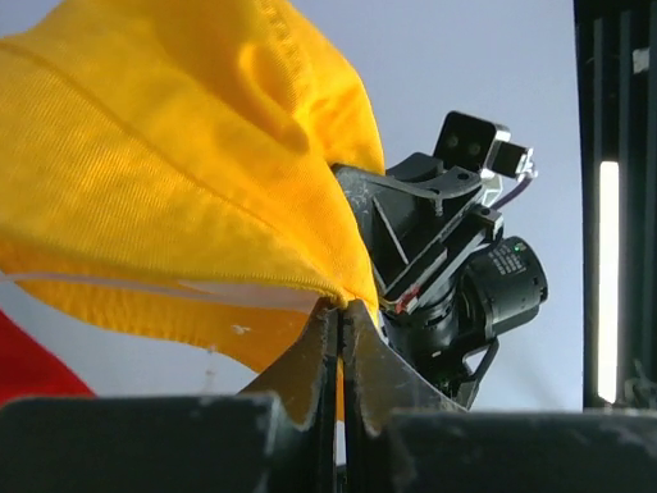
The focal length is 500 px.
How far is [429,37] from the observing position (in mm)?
778

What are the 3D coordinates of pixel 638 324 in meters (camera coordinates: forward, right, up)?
(2.422, 1.535, -0.387)

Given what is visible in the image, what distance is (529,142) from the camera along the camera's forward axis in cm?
85.3

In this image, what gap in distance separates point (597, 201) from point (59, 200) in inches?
111.38

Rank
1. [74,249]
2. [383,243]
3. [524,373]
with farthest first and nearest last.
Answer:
[524,373] > [383,243] > [74,249]

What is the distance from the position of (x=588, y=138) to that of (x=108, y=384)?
8.321 ft

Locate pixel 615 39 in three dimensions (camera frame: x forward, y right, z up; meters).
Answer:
(2.266, 1.333, 0.964)

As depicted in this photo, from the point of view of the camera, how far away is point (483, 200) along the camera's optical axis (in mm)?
321

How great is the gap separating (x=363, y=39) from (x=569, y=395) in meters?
0.784

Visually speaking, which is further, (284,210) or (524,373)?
(524,373)

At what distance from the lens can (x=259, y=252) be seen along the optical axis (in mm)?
149

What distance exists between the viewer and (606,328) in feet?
8.651

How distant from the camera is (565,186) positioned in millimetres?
888

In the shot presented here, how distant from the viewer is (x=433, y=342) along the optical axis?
0.365m

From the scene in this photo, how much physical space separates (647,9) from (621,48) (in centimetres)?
17.3

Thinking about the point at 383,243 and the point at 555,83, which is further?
the point at 555,83

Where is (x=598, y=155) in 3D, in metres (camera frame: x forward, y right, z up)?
(2.488, 1.372, 0.461)

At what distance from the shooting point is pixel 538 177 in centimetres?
87.0

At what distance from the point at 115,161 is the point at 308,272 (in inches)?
2.78

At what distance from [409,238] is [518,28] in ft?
2.228

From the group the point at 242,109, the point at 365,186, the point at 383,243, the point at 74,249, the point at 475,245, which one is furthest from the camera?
the point at 475,245

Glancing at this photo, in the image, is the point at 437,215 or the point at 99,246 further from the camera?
the point at 437,215

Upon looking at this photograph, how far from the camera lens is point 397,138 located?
79.7 cm
